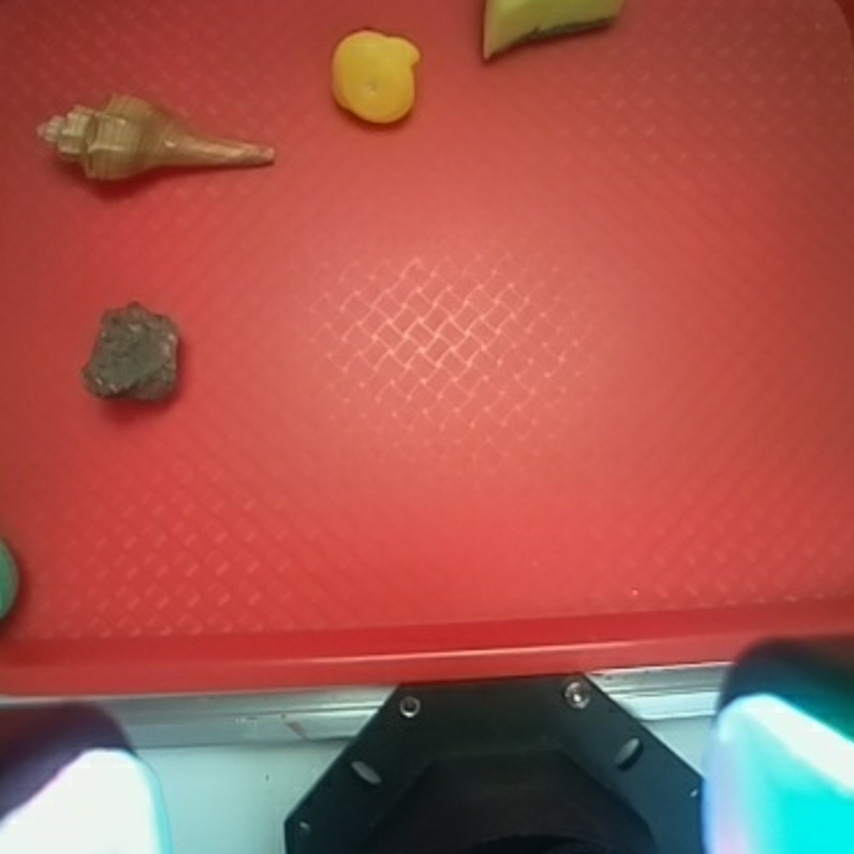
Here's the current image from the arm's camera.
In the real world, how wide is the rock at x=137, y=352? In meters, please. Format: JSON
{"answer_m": 0.031}
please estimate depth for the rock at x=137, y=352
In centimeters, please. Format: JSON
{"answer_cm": 27.0}
